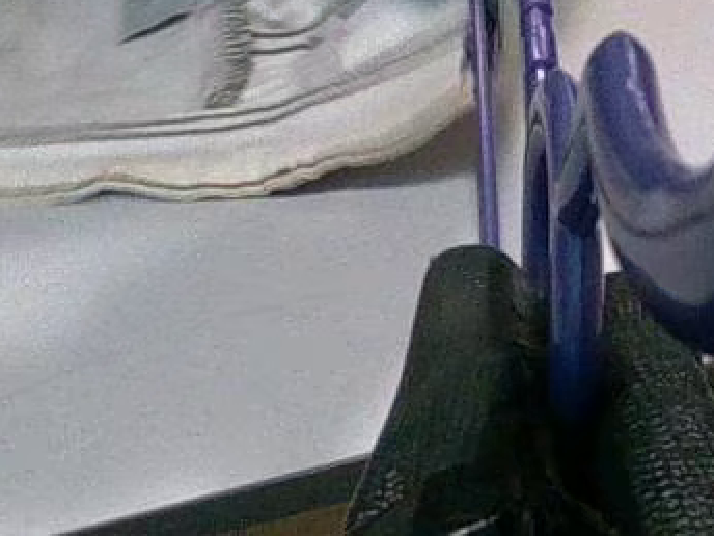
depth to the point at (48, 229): 0.248 m
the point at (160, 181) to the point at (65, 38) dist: 0.089 m
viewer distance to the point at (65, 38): 0.302 m
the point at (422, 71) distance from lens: 0.229 m
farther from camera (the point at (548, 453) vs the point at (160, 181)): the point at (160, 181)
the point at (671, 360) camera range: 0.067 m
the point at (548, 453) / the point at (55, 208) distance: 0.218 m
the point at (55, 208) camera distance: 0.255 m
